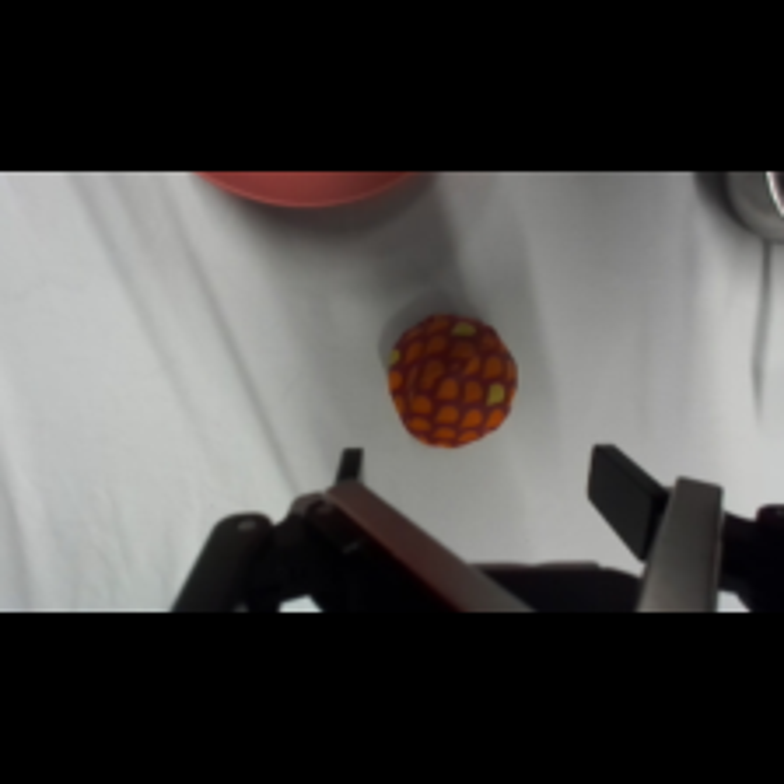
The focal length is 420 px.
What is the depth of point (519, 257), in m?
0.247
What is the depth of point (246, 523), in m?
0.101
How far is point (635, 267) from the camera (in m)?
0.248
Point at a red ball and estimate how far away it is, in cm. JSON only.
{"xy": [453, 379], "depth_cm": 21.6}
